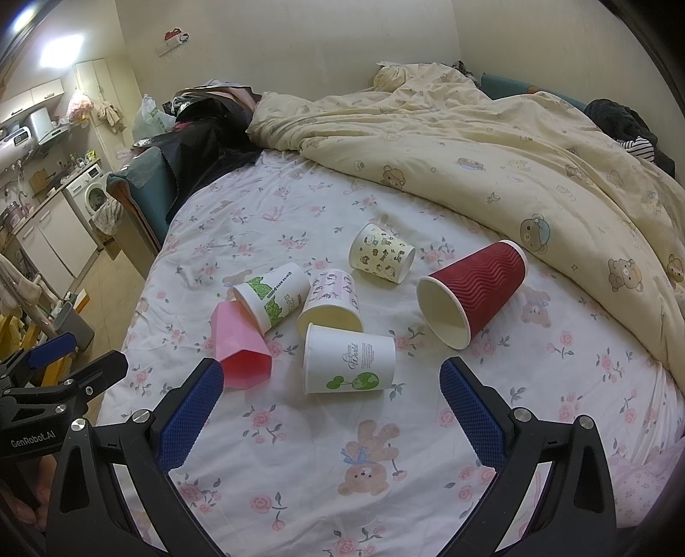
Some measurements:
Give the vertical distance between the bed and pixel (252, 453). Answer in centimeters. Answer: Its height is 0.0 centimeters.
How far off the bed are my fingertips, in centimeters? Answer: The drop is 14.1 centimeters.
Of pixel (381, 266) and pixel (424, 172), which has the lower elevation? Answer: Pixel (381, 266) is lower.
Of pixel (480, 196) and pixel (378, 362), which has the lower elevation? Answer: Pixel (378, 362) is lower.
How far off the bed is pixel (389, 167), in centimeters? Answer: Its height is 6.2 centimeters.
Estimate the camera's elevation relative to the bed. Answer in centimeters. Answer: It's 25.8 centimeters up.
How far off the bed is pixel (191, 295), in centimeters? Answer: It's 0.0 centimeters up.
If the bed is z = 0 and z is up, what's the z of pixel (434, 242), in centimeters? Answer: Its height is 1.8 centimeters.
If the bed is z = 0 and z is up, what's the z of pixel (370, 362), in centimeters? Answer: It's 4.9 centimeters up.
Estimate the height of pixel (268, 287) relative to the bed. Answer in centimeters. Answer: It's 5.6 centimeters up.
